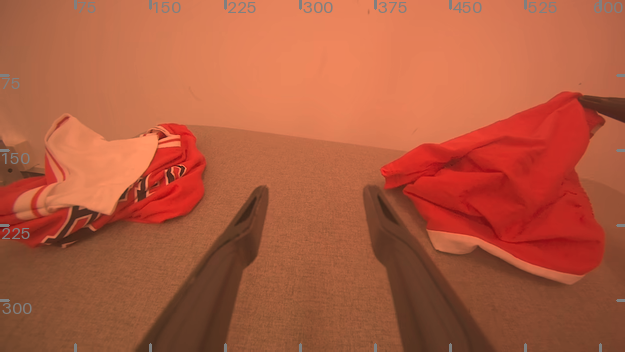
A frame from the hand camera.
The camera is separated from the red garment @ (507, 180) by 23.6 cm.
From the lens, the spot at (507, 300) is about 20.8 cm away.
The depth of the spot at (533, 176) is 23.6 cm.
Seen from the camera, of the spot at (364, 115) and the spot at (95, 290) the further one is the spot at (364, 115).
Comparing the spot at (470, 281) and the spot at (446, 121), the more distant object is the spot at (446, 121).
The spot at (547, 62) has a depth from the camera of 53.5 cm.
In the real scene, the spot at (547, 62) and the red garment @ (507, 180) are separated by 55.4 cm, point to point.
